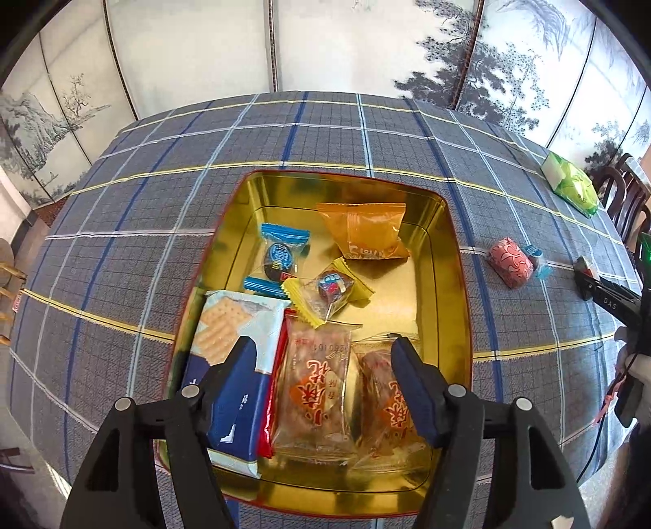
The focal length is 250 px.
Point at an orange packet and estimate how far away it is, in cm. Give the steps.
Position in the image: (366, 232)
Edge pixels: (362, 203), (362, 259)
Span in the image = 259 - 203 = 56 px
Real span ≈ 4.4 cm
Depth = focal length * real span / span in the image = 250 * 4.4 / 56 = 19.6 cm
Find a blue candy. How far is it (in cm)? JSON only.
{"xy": [281, 252], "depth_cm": 18.9}
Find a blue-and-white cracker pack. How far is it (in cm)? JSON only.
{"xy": [267, 328], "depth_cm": 15.5}
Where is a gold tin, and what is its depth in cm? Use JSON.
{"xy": [456, 285], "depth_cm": 16.0}
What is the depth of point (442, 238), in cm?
19.0
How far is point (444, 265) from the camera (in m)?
0.185
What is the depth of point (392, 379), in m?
0.145
